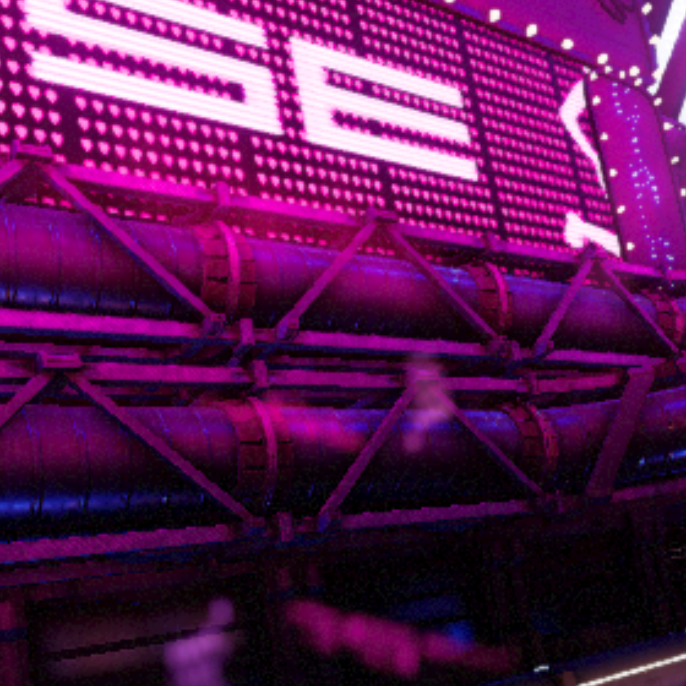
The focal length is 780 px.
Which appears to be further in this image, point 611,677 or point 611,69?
point 611,69

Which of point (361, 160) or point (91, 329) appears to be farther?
point (361, 160)

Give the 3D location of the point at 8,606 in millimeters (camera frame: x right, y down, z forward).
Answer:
(-4550, 3583, 10067)

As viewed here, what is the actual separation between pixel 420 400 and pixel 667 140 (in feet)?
37.0

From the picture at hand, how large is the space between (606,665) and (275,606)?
734 centimetres

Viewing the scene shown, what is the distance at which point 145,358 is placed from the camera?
10.5 meters

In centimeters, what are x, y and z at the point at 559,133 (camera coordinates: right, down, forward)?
(485, -442, 1911)

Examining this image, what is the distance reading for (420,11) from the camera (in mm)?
17689

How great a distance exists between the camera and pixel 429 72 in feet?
56.3

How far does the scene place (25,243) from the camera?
9435mm

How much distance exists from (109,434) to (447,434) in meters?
5.03

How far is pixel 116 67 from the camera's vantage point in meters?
12.8

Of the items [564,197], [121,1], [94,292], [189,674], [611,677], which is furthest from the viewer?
[564,197]

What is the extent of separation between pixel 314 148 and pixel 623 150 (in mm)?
9317

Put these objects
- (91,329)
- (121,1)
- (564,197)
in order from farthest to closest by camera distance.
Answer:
1. (564,197)
2. (121,1)
3. (91,329)

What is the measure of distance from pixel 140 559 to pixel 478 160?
441 inches

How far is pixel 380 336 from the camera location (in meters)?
12.7

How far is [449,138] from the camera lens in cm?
1678

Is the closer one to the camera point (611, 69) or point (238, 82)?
point (238, 82)

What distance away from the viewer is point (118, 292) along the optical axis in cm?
1007

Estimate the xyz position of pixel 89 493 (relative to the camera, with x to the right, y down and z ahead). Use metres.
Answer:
(-2.79, 1.69, 8.43)

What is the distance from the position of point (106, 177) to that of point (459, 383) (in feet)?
18.2

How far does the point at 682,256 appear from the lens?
20.3 metres
